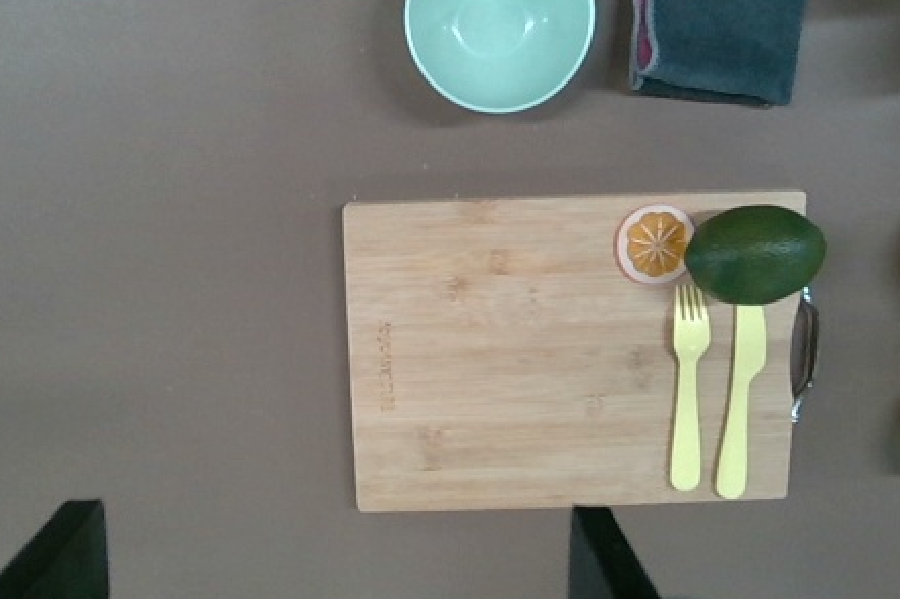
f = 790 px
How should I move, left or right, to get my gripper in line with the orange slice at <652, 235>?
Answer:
To bring the tool in line with the orange slice at <652, 235>, nudge it right.
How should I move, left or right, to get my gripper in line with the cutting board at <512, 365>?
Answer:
To bring the tool in line with the cutting board at <512, 365>, nudge it right.
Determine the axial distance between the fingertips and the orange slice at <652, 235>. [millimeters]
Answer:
The approach-axis offset between the TCP and the orange slice at <652, 235> is 396 millimeters.
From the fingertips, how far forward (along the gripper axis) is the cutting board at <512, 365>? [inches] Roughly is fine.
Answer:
The approach depth from the fingertips to the cutting board at <512, 365> is about 16 inches.
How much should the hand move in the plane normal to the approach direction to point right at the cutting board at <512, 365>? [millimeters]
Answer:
To line the gripper up with the cutting board at <512, 365> in its own frame, it should move 99 millimeters right and 83 millimeters down.
